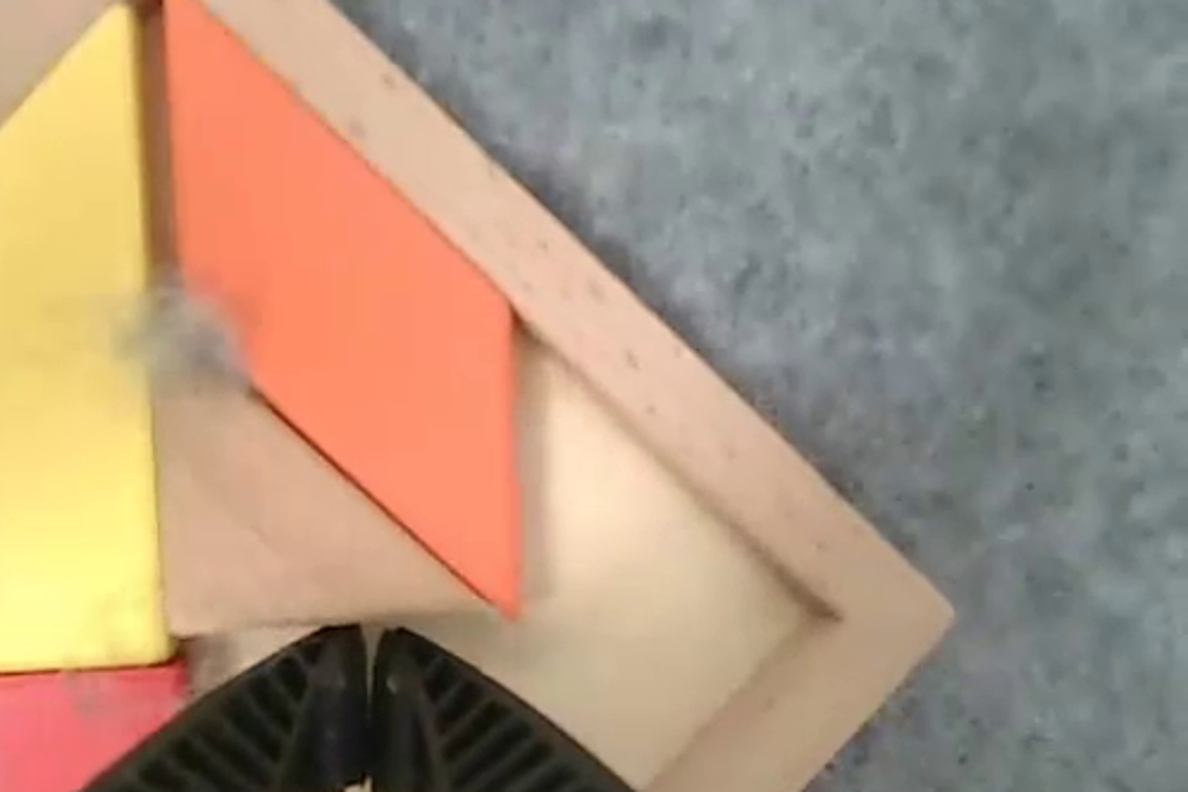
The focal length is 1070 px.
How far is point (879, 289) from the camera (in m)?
0.128
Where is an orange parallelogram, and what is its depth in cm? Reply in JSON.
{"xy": [339, 318], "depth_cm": 11.6}
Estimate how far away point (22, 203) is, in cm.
11.2
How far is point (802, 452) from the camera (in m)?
0.129
